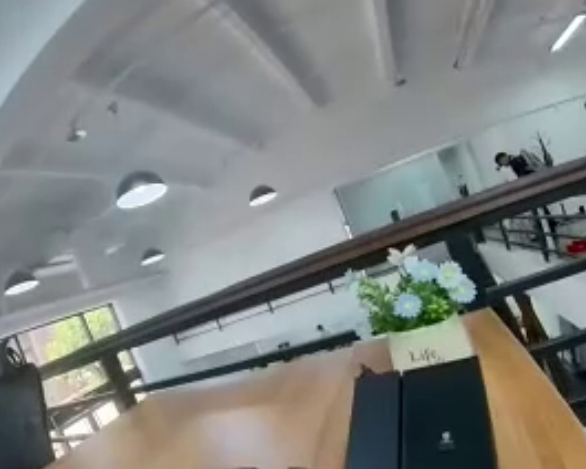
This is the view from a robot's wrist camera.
(1) How far away from the viewer does point (529,383) sit?
(1) 9.3 inches (2) 13.4 inches (3) 6.4 inches (4) 4.5 inches
Solution: (2) 13.4 inches
(2) Looking at this photo, is point (149,191) or point (231,423) farther from where the picture was taken?
(1) point (231,423) (2) point (149,191)
Solution: (2) point (149,191)
(3) Judging by depth only, is point (235,3) nearer to the viewer than point (220,308)?
(1) Yes (2) No
Solution: (2) No
